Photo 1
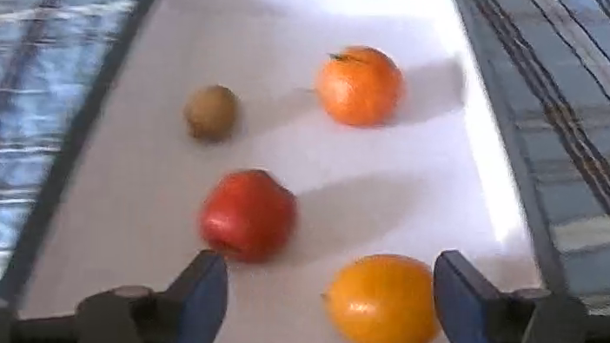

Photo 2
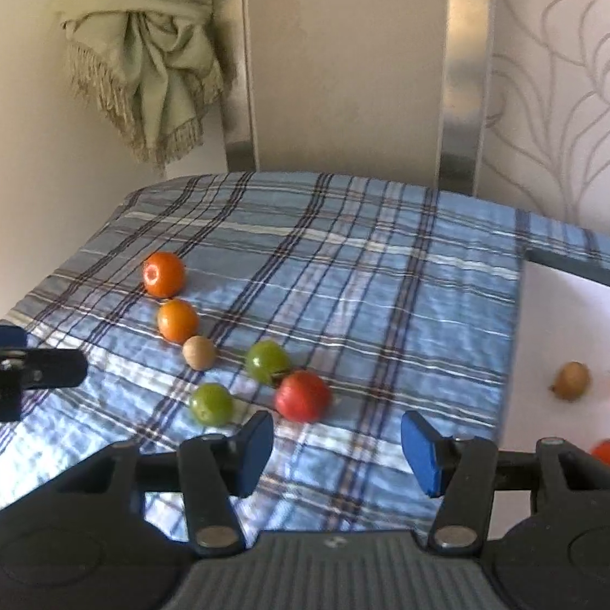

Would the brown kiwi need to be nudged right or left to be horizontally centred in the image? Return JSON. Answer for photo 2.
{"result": "left"}
